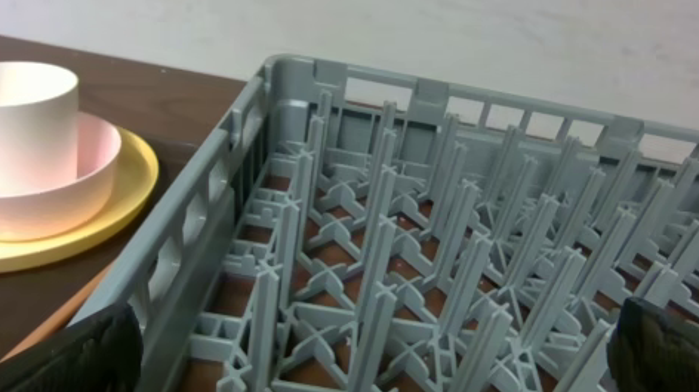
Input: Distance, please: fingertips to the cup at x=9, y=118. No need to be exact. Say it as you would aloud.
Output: two hundred ninety-seven millimetres
